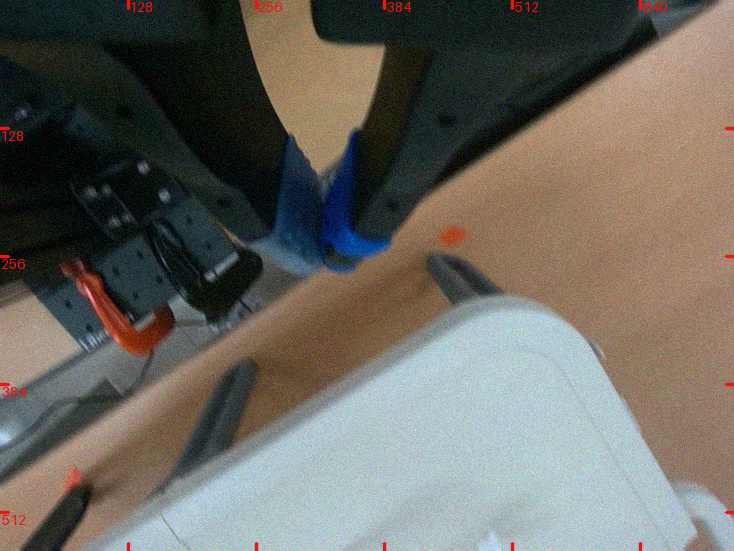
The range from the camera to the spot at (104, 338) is 46 centimeters.
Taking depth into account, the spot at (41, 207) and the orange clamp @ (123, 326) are 15 centimeters apart.
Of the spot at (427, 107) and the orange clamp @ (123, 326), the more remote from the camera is the orange clamp @ (123, 326).
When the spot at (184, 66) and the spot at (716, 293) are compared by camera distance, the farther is the spot at (716, 293).
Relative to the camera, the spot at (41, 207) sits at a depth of 33 centimeters.
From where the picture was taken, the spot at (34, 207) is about 33 centimeters away.
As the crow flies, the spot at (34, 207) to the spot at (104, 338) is 18 centimeters.
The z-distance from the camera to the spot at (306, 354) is 50 centimeters.
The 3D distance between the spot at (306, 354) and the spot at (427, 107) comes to 45 centimeters.
